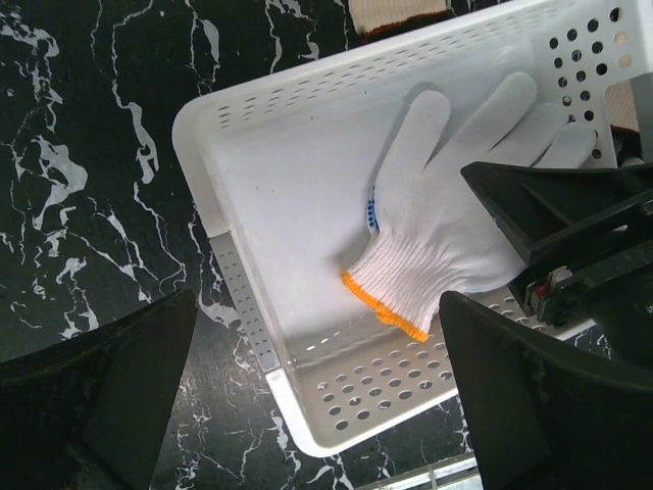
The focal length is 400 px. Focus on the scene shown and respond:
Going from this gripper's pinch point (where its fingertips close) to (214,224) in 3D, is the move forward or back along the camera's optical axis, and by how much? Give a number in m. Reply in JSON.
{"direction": "forward", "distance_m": 0.050}

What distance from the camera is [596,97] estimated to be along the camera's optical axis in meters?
0.287

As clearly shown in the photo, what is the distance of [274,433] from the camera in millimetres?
313

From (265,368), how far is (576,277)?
16.4cm

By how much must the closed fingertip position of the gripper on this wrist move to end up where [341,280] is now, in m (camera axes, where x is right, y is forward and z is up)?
(0.018, 0.155, -0.005)

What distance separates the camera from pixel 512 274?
0.282m

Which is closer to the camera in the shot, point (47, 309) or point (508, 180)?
point (508, 180)

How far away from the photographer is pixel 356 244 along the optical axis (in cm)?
30.4

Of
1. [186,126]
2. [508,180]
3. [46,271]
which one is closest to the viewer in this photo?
[186,126]

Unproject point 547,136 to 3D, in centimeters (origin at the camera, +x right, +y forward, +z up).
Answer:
(17.4, 30.2, 8.6)

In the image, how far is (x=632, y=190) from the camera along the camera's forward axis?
0.652 ft

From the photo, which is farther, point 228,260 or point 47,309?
point 47,309

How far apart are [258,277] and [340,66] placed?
0.492 feet

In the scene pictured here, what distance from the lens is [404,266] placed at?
29.2 cm

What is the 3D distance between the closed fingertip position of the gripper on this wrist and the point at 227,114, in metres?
0.124

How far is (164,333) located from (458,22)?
0.210 m

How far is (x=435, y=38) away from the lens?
21.9 centimetres

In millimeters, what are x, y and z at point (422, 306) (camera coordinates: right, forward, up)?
(75, 288, -42)

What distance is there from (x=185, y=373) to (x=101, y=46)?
0.742 ft

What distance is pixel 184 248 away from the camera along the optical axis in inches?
10.97

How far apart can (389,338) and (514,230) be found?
142mm

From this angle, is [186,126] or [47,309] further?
[47,309]

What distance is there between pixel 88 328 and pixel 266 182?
0.158m

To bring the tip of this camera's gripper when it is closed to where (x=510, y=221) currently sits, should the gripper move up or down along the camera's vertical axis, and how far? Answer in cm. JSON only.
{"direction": "up", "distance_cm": 3.4}

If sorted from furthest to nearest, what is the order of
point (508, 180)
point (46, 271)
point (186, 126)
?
point (46, 271) → point (508, 180) → point (186, 126)

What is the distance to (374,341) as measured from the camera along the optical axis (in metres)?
0.318

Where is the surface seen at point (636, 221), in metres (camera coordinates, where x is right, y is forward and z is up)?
(0.153, 0.191, 0.013)
